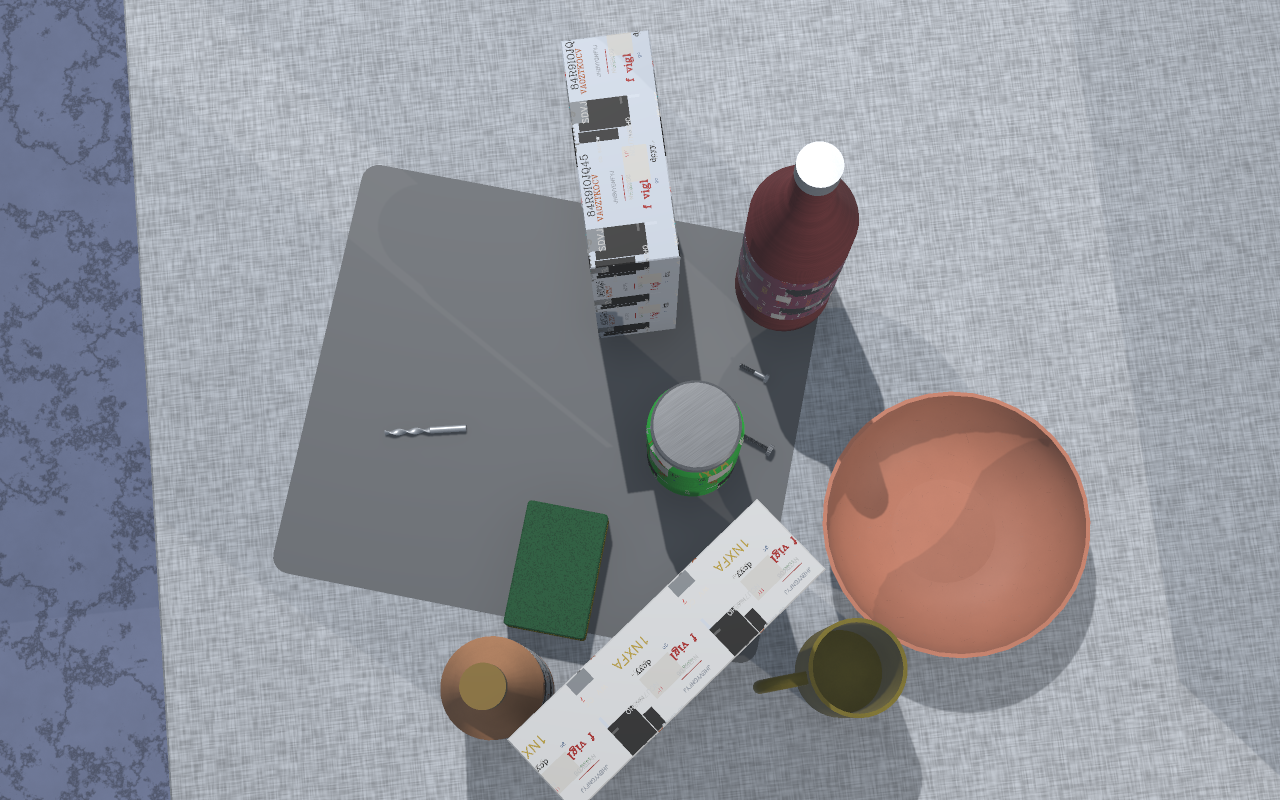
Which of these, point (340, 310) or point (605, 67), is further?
point (340, 310)

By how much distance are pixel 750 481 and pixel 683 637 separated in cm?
34.5

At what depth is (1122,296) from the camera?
1.358 m

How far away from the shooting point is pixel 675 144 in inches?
54.44

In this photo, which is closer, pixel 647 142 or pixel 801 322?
pixel 647 142

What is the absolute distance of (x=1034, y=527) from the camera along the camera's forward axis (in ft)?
4.304

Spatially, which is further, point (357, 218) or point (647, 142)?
point (357, 218)

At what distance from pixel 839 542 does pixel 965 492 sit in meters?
0.112

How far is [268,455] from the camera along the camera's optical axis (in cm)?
133.9

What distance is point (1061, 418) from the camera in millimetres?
1341

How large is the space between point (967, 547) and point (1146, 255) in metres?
0.276

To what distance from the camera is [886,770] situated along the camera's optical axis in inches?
50.91

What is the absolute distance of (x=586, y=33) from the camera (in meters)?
1.400

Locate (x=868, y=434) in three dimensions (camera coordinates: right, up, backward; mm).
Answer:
(172, -26, -1295)

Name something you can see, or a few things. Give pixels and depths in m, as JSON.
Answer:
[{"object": "jar", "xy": [694, 438], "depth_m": 1.207}]

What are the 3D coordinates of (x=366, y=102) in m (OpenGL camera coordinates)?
(-0.221, 0.240, -1.390)

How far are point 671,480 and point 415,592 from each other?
0.723 feet

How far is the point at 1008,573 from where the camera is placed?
4.302ft
